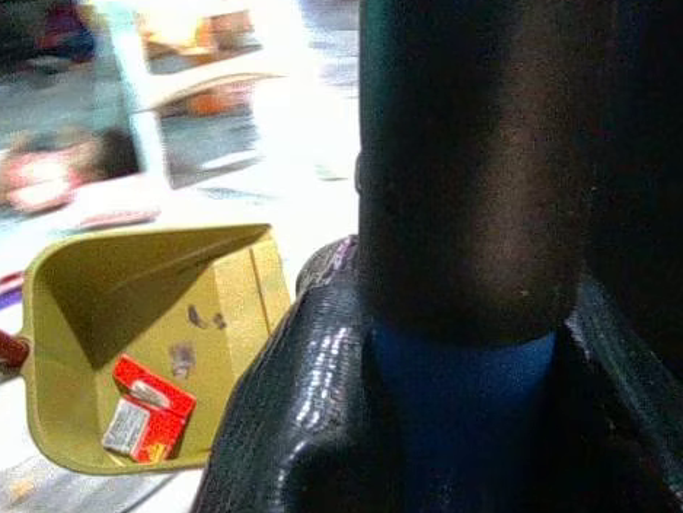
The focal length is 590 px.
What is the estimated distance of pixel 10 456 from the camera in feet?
3.578

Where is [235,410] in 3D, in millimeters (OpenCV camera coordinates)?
(-11, 16, 65)

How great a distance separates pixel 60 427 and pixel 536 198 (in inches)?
26.00

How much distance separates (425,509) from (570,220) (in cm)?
3.5

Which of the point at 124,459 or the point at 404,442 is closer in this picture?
the point at 404,442

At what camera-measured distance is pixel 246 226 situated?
0.767 m

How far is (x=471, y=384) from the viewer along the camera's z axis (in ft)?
0.207

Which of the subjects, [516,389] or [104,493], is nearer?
[516,389]

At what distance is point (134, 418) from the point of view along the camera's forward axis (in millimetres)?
707

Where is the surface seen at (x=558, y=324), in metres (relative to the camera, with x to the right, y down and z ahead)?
(0.023, 0.007, 0.061)

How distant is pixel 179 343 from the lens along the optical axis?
2.452ft

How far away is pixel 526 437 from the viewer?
6.6 centimetres

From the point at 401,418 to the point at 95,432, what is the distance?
2.303 ft

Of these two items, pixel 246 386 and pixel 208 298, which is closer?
pixel 246 386

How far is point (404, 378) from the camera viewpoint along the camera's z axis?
6.3 centimetres

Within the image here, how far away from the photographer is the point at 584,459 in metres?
0.061

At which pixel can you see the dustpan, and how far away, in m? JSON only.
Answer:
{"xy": [158, 321], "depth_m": 0.751}

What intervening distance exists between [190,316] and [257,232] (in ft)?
0.439
